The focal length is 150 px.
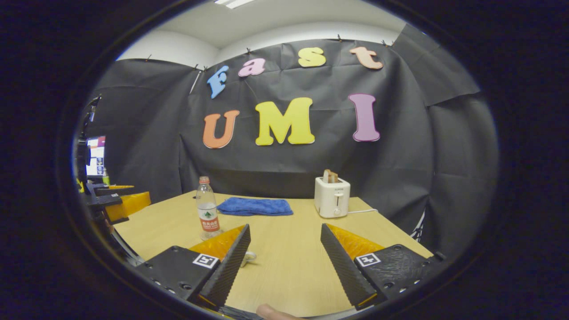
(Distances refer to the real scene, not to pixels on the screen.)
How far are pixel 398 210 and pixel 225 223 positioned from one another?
0.886 meters

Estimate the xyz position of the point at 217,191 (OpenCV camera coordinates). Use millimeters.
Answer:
(-496, 238, 944)

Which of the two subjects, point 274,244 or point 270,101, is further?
point 270,101

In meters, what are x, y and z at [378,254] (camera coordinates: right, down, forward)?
(0.063, 0.070, 0.062)

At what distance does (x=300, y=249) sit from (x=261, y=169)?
0.590 meters

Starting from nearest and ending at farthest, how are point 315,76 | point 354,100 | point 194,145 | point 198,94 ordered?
point 354,100, point 315,76, point 194,145, point 198,94

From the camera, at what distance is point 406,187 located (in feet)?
1.870

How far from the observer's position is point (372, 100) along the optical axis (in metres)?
0.630

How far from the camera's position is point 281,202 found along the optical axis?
2.396 ft

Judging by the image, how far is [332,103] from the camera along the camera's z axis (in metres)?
0.733

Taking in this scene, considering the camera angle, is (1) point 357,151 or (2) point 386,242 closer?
(2) point 386,242

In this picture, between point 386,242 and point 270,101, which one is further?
point 270,101

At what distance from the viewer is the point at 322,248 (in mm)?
343

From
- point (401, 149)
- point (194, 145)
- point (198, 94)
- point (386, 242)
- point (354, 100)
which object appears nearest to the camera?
point (386, 242)

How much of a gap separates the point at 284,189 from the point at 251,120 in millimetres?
542

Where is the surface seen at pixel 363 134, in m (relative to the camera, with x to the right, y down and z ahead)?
(0.413, -0.166, 0.663)

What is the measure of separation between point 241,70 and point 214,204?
3.989ft

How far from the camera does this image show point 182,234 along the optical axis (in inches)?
13.87

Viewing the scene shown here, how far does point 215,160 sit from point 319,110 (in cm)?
77.4

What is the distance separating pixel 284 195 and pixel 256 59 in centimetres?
127.5

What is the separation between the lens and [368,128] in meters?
0.651

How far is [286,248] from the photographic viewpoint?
1.172ft

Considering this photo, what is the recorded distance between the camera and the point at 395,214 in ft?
1.927
